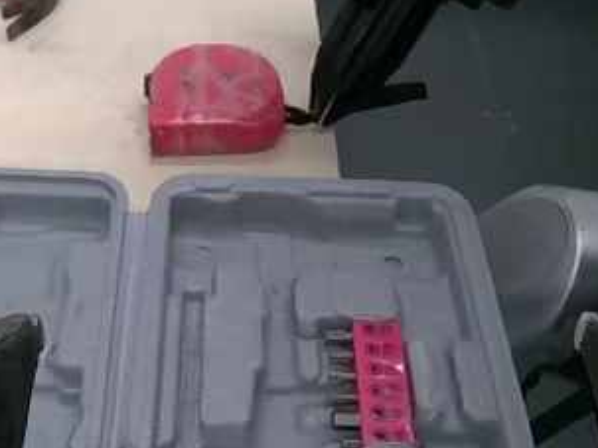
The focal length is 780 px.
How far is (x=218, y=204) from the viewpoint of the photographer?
0.306m

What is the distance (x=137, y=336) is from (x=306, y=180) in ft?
0.327

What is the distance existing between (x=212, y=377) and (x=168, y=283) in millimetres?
40

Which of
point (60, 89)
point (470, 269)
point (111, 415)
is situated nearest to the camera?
point (111, 415)

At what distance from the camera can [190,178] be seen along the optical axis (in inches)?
12.13

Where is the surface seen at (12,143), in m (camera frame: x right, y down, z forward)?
(-0.128, -0.036, 0.342)

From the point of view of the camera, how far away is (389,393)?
261mm

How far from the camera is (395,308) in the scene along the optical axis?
11.26 inches

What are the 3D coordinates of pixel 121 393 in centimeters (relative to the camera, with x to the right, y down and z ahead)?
(-5.7, 5.4, 24.5)

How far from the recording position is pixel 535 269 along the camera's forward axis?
0.393 metres

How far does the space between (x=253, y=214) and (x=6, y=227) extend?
0.098m

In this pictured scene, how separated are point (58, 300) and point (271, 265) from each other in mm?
81

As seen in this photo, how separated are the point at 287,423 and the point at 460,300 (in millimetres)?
81

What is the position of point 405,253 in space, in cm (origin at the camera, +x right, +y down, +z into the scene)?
(4.1, 1.2, 30.8)

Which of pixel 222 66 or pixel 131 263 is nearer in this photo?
pixel 131 263

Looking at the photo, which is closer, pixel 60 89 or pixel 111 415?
pixel 111 415

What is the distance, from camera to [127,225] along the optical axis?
0.294 meters

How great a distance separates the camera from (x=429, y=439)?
0.258 meters

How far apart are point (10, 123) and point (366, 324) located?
19.1 cm

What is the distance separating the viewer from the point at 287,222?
313 mm

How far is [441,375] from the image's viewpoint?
0.896 ft

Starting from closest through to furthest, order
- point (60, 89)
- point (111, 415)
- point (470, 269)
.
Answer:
point (111, 415)
point (470, 269)
point (60, 89)
